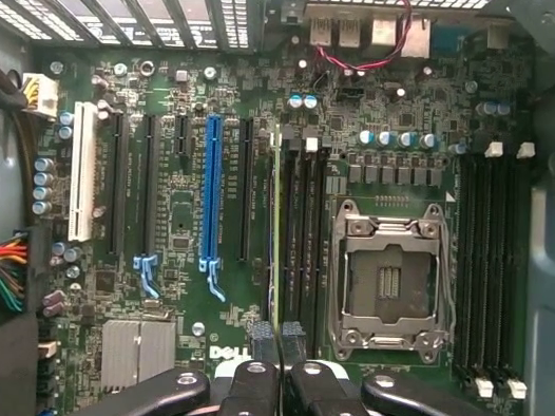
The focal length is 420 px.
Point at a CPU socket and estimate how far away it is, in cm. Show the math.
Location: (389, 297)
Edges: (388, 349), (393, 217)
Span in pixels = sqrt((393 - 388)^2 + (349 - 217)^2) = 132 px
Real span ≈ 8.5 cm
Depth = focal length * real span / span in pixels = 420 * 8.5 / 132 = 27.0 cm
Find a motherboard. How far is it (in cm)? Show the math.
Location: (226, 193)
Edges: (52, 225), (522, 226)
Span in pixels = sqrt((522 - 52)^2 + (226 - 225)^2) = 470 px
Real span ≈ 31.0 cm
Depth = focal length * real span / span in pixels = 420 * 31.0 / 470 = 27.7 cm
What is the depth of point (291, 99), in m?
0.266
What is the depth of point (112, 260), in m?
0.272
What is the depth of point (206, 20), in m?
0.223
